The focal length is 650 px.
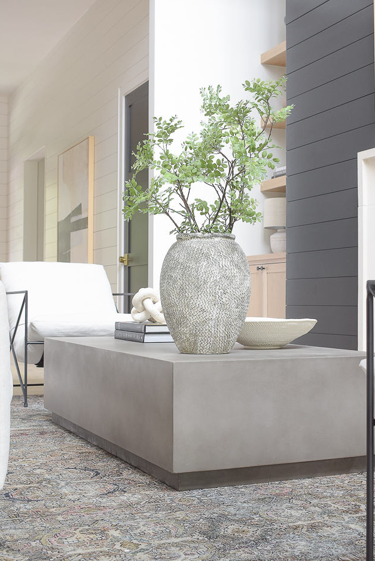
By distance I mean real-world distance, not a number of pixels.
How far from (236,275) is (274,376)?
0.34 m

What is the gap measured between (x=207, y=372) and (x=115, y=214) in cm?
446

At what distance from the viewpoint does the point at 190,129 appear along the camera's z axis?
16.1 ft

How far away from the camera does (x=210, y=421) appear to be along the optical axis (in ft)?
5.76

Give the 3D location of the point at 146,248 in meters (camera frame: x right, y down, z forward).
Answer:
(-0.35, -0.27, 5.50)

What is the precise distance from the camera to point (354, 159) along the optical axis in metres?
3.70

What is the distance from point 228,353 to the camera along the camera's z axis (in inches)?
77.9

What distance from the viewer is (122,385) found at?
205 centimetres

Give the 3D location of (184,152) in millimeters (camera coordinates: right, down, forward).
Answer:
(-10, -415, 2098)

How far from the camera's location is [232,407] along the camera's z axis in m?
1.78

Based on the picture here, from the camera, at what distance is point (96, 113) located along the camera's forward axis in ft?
21.8

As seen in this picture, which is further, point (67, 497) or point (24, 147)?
point (24, 147)

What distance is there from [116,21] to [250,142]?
457 cm

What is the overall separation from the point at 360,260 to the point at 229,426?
2.06 meters

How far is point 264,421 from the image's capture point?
1814 mm

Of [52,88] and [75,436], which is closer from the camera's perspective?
[75,436]

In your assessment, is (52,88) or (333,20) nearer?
(333,20)

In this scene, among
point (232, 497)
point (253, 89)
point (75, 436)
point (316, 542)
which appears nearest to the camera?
point (316, 542)

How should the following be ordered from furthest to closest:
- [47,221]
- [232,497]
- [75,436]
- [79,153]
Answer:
[47,221] > [79,153] > [75,436] > [232,497]

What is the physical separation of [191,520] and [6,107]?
10086mm

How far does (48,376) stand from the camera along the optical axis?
2.86 meters

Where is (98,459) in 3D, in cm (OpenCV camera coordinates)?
(-29, 59, 216)

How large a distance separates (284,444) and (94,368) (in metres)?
0.77
